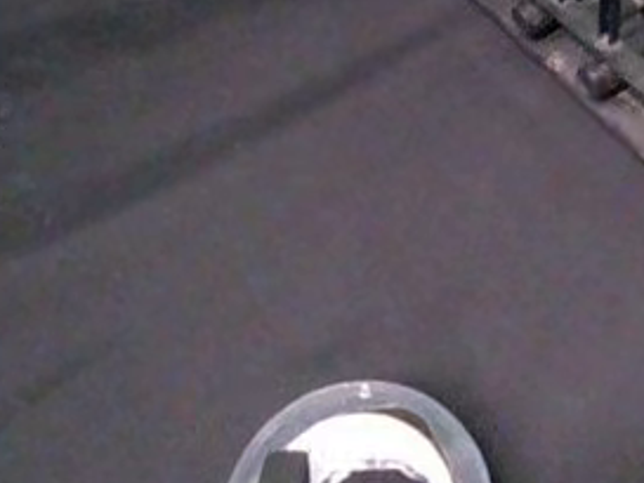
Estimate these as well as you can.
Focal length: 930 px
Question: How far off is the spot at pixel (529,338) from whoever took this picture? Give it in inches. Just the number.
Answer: 9.5

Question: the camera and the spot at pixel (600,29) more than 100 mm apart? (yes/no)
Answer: yes

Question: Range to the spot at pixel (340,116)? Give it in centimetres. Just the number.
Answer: 29.3

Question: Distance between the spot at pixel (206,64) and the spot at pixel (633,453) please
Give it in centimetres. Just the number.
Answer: 18.6

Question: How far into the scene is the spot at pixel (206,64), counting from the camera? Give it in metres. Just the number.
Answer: 0.317

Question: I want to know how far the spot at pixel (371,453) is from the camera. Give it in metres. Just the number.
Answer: 0.232

